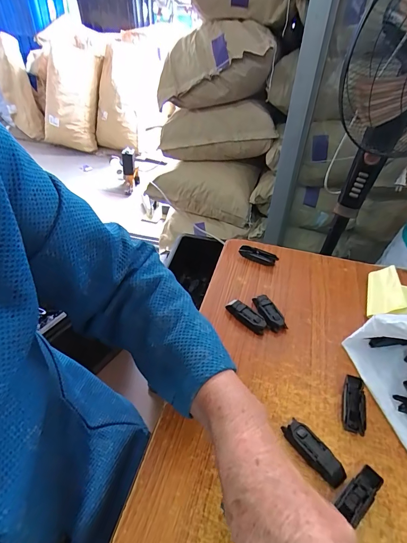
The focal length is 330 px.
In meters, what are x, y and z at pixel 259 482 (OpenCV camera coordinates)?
(0.035, 0.131, 0.206)

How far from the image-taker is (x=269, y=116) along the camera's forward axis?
117.0 cm

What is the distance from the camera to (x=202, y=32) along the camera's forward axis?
1.09 meters

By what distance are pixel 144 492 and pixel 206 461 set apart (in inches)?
2.47

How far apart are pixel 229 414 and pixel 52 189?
0.729ft

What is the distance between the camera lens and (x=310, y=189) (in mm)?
1244

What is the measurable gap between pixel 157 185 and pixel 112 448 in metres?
1.03

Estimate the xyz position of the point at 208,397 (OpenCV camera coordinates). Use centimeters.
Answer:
(0.4, 9.5, 24.9)

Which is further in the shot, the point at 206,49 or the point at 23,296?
the point at 206,49

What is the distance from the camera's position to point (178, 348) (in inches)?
11.11

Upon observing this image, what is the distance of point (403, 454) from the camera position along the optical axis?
1.092 feet

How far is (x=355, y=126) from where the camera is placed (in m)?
0.67

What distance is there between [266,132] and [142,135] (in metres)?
1.47

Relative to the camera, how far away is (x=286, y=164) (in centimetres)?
137.3

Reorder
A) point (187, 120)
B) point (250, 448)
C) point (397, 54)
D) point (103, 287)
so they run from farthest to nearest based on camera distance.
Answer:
point (187, 120), point (397, 54), point (103, 287), point (250, 448)

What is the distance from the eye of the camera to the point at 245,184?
1324mm

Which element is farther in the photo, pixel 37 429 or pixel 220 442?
pixel 37 429

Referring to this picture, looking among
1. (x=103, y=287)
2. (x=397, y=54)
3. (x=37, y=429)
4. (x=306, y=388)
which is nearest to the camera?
(x=37, y=429)

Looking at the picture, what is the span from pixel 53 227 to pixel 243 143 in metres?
1.06

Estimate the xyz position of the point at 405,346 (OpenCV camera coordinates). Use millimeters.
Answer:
(261, 97, 428)

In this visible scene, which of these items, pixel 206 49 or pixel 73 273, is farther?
pixel 206 49

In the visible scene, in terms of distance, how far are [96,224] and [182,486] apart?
25.3 cm

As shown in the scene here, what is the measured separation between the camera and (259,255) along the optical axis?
0.55m
